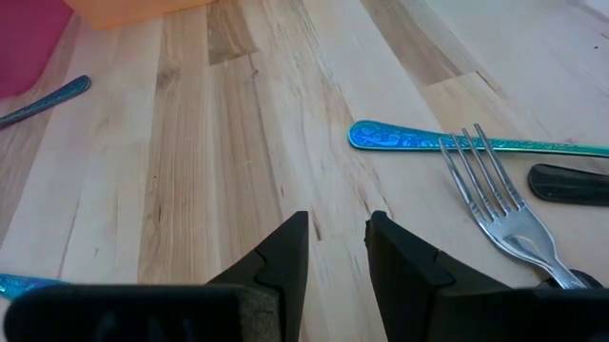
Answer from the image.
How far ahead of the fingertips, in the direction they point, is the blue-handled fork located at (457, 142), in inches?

Around 2.2 in.

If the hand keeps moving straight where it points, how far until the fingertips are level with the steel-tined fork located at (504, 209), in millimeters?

Around 29 mm.

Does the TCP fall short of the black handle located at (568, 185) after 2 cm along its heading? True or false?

True.

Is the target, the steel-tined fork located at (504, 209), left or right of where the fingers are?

Right.

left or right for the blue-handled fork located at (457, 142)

Right.

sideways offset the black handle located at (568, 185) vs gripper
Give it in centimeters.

Right 10.7 cm.

